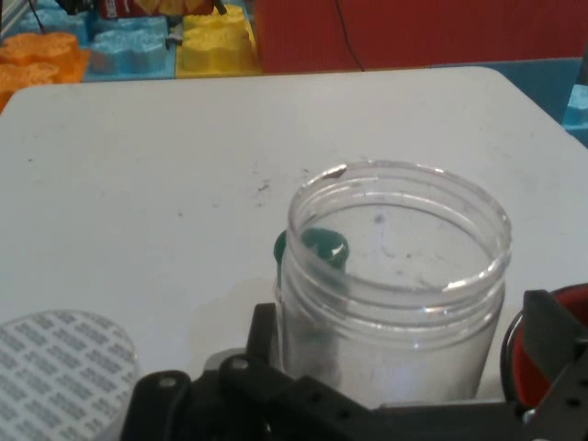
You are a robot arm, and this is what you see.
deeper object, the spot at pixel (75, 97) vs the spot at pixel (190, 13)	the spot at pixel (190, 13)
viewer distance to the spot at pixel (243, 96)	628 millimetres
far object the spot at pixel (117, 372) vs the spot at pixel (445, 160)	the spot at pixel (445, 160)
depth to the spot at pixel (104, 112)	587 millimetres
